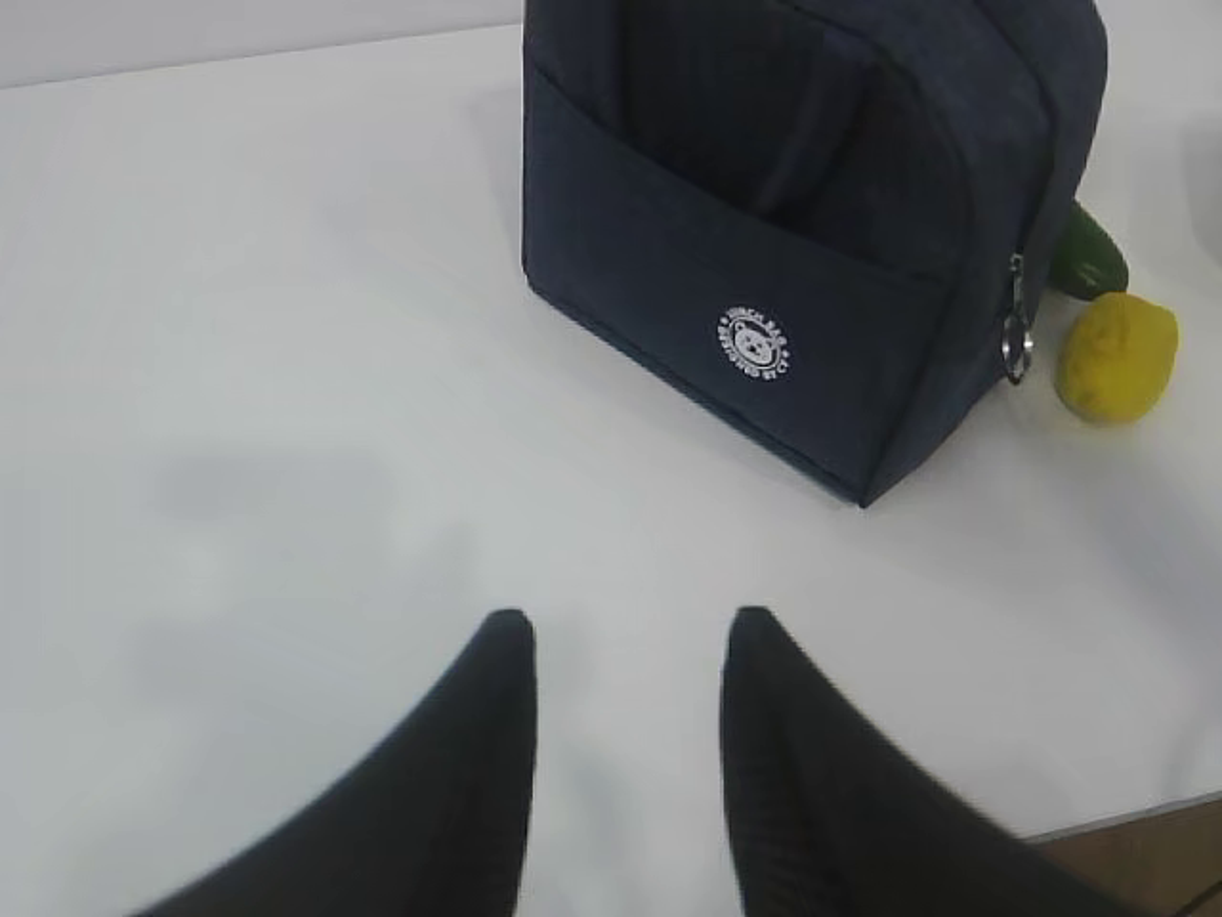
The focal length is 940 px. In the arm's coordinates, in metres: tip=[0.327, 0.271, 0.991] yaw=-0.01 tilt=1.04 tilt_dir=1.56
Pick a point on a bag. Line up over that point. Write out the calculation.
Bag: pixel (800, 213)
Spot straight below the gripper: below the picture
Error right in the picture ≈ 0.063 m
Error up in the picture ≈ 0.214 m
Picture right, in the arm's axes = (cos(yaw), sin(yaw)) = (cos(-0.01), sin(-0.01)) = (1.000, -0.010)
Picture up, in the arm's axes = (-sin(yaw), cos(yaw)) = (0.010, 1.000)
Move = error right · picture right + error up · picture up = 0.063 · (1.000, -0.010) + 0.214 · (0.010, 1.000) = (0.065, 0.213) m
Target = tip + move = (0.327, 0.271) + (0.065, 0.213) = (0.392, 0.484) m
Length of the move = √(0.065² + 0.213²) = 0.223 m
Lined up already (within 0.02 m)? 0.223 ≥ 0.02, so no
